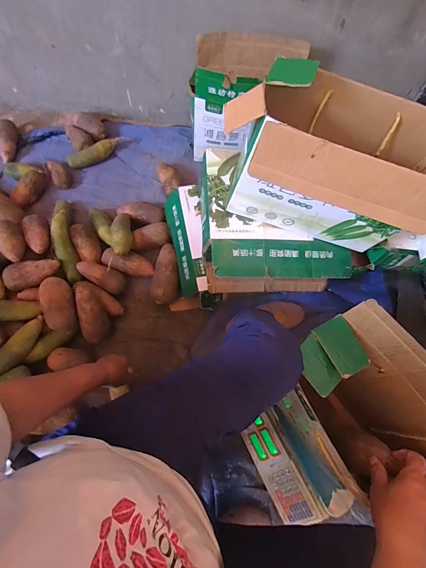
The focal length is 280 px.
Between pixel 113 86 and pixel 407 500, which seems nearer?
pixel 407 500

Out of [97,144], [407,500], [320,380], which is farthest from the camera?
[97,144]

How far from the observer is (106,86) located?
1029mm

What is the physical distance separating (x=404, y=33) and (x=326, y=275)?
2.498ft

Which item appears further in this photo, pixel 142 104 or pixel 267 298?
pixel 142 104

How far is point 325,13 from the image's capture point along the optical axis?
781 mm

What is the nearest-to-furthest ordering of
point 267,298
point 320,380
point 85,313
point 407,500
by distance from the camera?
point 407,500
point 320,380
point 85,313
point 267,298

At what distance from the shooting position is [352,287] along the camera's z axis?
951 millimetres

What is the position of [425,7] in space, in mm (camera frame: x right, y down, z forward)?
(570, -744, 768)

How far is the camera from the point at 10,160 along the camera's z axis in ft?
3.30

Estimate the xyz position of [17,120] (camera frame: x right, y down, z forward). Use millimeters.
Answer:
(-777, -648, 1087)

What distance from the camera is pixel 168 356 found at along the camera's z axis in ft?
2.63

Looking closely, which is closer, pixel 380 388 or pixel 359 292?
pixel 380 388

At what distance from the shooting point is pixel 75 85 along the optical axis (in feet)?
3.37

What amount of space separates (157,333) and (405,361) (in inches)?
23.18

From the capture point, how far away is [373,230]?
1.960ft

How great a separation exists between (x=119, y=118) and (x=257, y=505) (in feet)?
4.49

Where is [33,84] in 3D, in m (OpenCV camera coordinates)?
(-0.679, -0.755, 1.035)

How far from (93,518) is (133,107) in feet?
4.11

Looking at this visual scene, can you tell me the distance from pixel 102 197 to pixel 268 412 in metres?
0.87

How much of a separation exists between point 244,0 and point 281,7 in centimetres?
10.4

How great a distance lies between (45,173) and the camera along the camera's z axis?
0.97 meters

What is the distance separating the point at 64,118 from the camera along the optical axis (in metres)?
1.09
